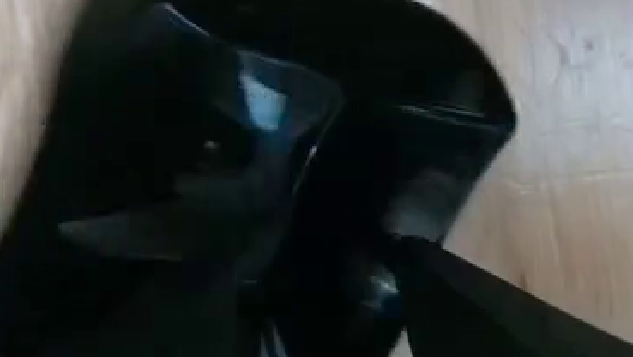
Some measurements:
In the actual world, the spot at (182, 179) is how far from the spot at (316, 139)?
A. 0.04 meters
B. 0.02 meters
A
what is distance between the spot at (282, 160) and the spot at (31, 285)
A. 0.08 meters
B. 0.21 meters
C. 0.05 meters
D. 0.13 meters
A
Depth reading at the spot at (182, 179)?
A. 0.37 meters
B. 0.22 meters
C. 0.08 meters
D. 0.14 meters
D
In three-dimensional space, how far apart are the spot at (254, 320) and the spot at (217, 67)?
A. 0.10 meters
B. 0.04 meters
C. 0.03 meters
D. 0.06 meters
D
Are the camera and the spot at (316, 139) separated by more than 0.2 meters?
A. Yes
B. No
B
